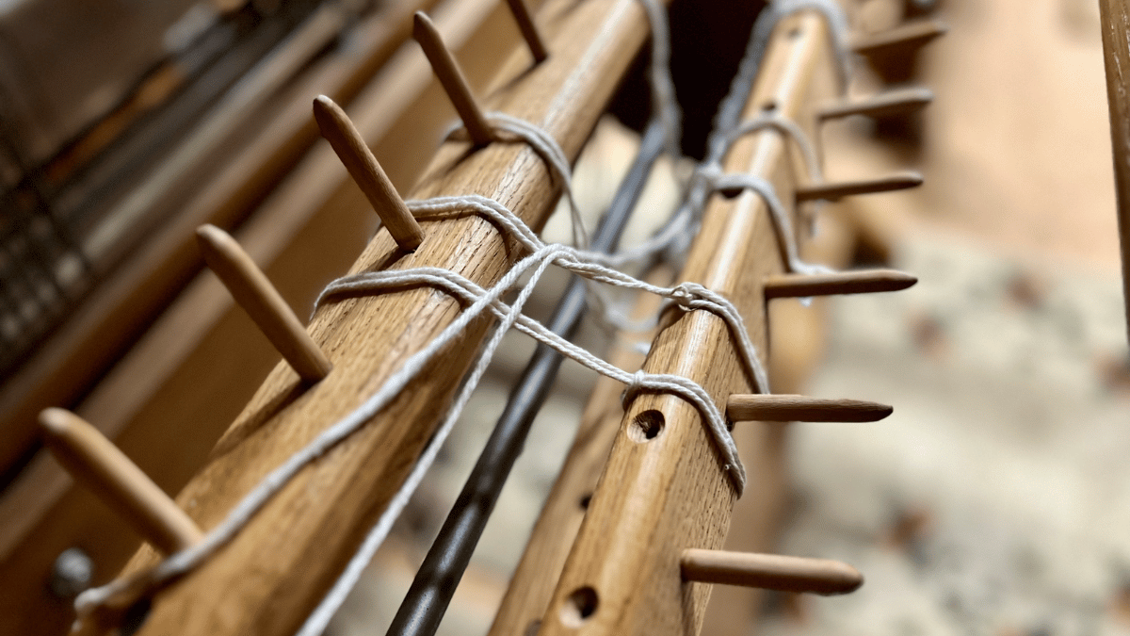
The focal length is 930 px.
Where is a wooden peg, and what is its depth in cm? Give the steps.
Position in the image: (769, 572)
Opposite edges: (679, 562), (863, 580)
Size in the image = sqrt((863 - 679)^2 + (580 - 562)^2) = 185 px
True size: about 5.5 cm
Distance from the camera = focal length * true size / size in the image = 930 * 5.5 / 185 = 27.6 cm
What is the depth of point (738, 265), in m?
0.37
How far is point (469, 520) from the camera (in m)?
0.37
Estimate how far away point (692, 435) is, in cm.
30.9
